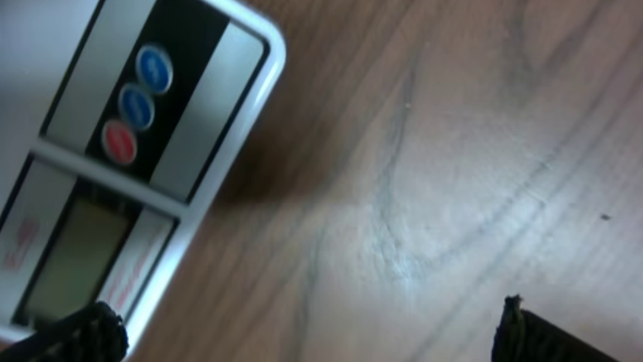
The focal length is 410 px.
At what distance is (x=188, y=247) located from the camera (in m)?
0.169

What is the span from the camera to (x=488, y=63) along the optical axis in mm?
168

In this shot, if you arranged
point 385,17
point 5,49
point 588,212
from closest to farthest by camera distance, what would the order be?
point 5,49 < point 385,17 < point 588,212

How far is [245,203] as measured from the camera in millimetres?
168

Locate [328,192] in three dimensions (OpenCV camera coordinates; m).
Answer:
(0.003, 0.005, 0.171)

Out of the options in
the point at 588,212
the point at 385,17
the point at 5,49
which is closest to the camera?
the point at 5,49

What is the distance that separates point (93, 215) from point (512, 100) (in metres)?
0.170

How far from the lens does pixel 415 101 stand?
16.8cm

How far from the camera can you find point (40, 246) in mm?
144

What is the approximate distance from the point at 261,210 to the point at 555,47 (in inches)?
5.42

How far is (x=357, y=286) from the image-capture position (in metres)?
0.180

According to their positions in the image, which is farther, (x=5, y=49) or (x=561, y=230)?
(x=561, y=230)

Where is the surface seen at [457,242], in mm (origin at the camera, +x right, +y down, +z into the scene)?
(60, 27, 181)

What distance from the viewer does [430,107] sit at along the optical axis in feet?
0.553

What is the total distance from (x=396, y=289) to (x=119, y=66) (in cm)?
14.1

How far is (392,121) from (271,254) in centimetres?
7.5

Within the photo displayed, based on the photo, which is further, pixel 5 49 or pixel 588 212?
pixel 588 212

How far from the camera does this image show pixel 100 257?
149 millimetres

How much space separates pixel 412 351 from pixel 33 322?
158mm

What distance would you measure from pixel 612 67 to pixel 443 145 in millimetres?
78

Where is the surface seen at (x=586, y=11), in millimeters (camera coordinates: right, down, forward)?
(108, -68, 168)

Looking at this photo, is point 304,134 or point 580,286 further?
point 580,286

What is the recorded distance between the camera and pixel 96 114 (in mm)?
138
